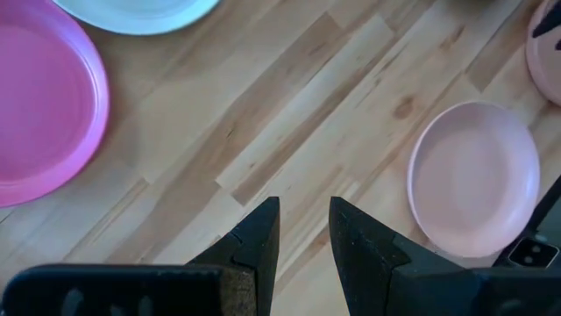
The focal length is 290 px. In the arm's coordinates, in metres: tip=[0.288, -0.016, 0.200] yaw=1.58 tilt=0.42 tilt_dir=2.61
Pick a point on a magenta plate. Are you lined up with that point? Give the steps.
Magenta plate: at (53, 79)
Where the gripper would land: (249, 179)
Offset right in the picture ≈ -0.188 m
Offset up in the picture ≈ 0.100 m
Picture right, in the arm's axes = (cos(yaw), sin(yaw)) = (cos(1.58), sin(1.58)) = (-0.009, 1.000)
Picture up, in the arm's axes = (-sin(yaw), cos(yaw)) = (-1.000, -0.009)
Move = offset right · picture right + offset up · picture up = -0.188 · (-0.009, 1.000) + 0.100 · (-1.000, -0.009) = (-0.098, -0.189) m
Goal = tip + move = (0.288, -0.016) + (-0.098, -0.189) = (0.190, -0.205) m
Length of the move = √((-0.098)² + (-0.189)²) = 0.213 m
Lined up (within 0.02 m)? 0.213 ≥ 0.02, so no
